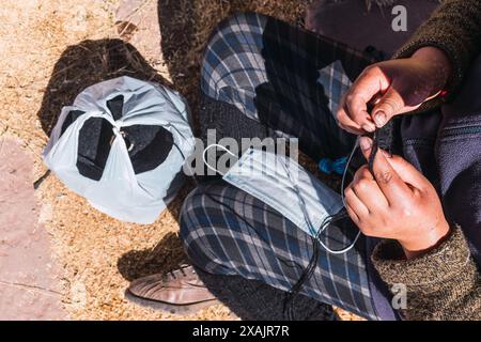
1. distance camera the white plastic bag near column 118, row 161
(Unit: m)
Estimated at 1.420 m.
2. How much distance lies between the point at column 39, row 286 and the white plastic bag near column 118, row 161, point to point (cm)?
Around 34.2 cm.
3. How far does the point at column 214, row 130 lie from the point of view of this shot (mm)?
That's 1464 mm.
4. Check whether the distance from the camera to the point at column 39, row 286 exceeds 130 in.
No
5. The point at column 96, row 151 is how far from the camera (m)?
1.443 m or so.
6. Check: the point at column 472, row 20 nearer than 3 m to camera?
Yes
